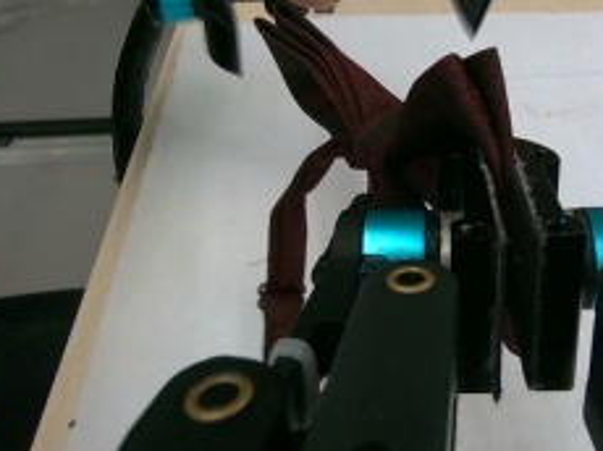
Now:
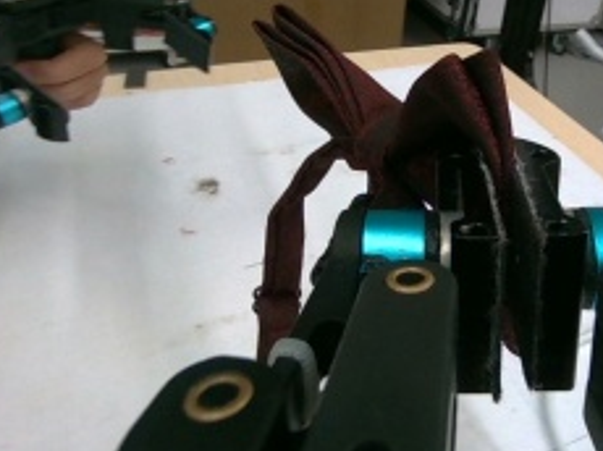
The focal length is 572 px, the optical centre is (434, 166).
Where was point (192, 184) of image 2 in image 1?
hidden
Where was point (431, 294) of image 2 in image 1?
on the gripper
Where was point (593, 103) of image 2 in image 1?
out of view
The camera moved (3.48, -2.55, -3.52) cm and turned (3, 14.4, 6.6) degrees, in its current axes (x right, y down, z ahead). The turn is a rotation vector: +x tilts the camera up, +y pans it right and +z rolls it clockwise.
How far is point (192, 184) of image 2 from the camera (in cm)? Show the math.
Same point in image 1: hidden, so can't triangulate
Depth ≈ 45.8 cm
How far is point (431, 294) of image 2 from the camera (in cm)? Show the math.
Same point in image 1: it moves with the camera, so can't triangulate
Depth ≈ 6.6 cm
